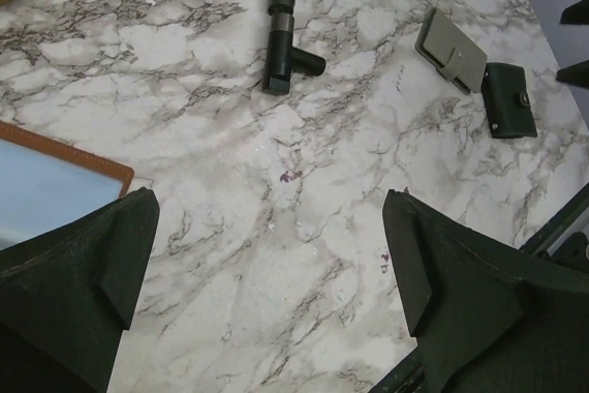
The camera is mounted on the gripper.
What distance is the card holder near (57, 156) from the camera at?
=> About 28.0 centimetres.
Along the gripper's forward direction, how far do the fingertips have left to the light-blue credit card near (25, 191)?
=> About 6.9 centimetres.
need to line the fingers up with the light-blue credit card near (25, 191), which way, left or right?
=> Left.
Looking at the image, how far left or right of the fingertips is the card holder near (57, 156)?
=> 15.4 centimetres to the left.
